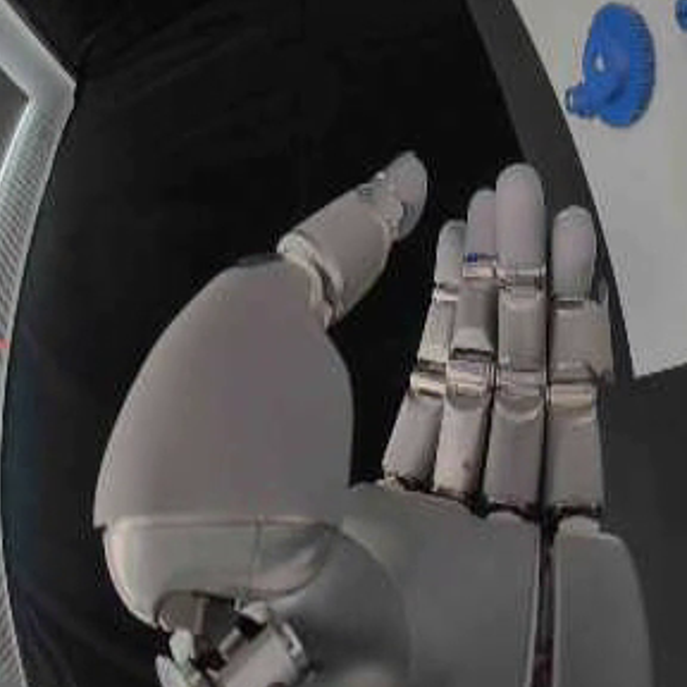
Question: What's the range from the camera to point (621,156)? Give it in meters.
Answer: 0.146

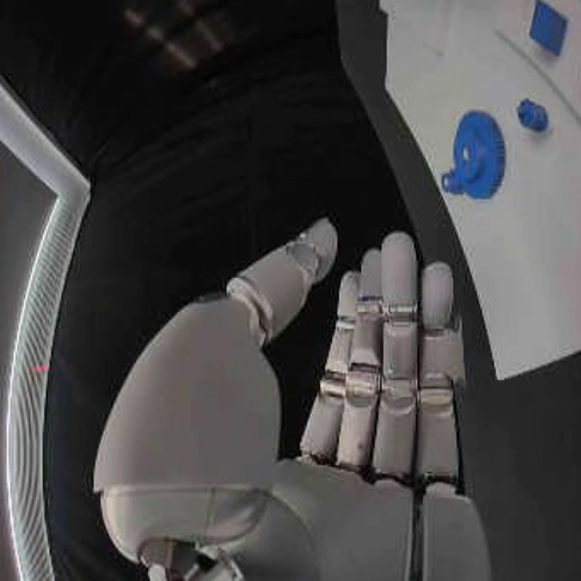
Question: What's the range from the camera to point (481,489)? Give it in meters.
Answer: 0.177

